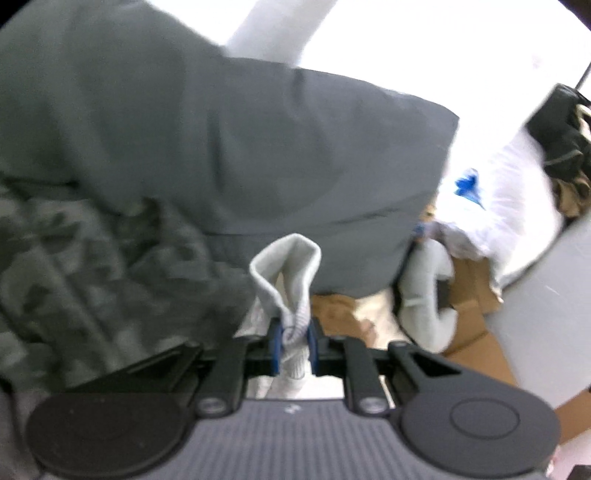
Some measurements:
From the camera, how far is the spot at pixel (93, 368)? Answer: 147 millimetres
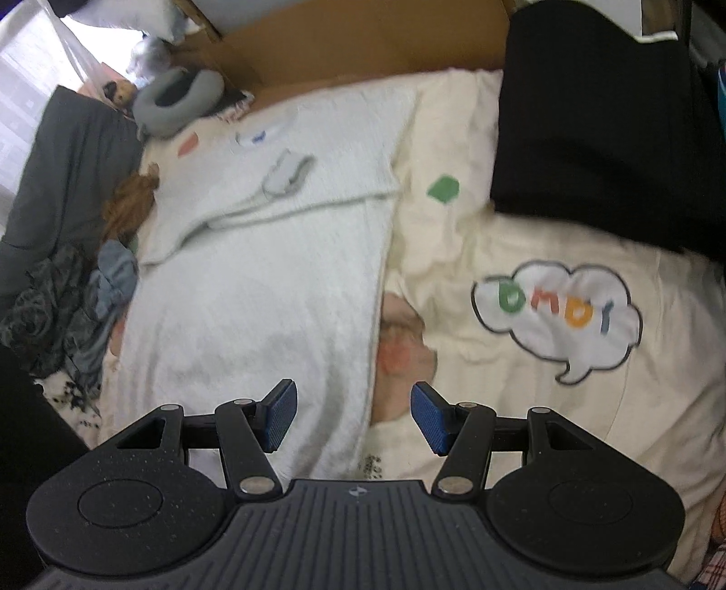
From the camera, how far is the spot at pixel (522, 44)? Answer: 284 millimetres
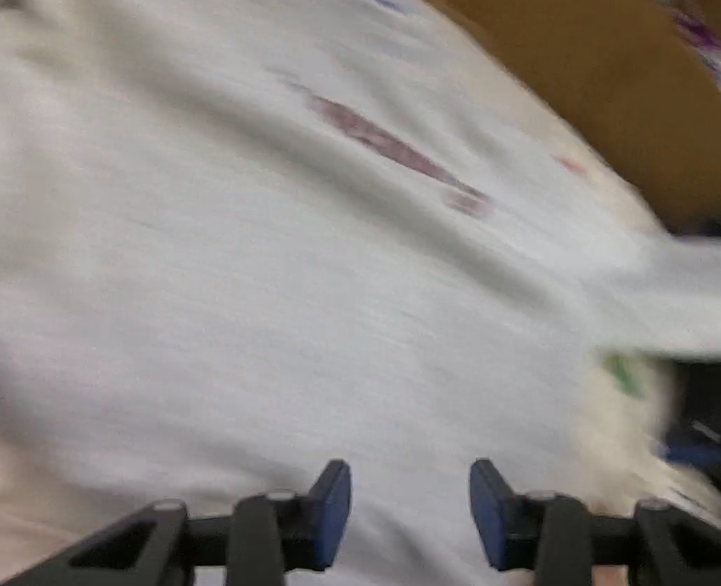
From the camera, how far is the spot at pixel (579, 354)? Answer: 443 millimetres
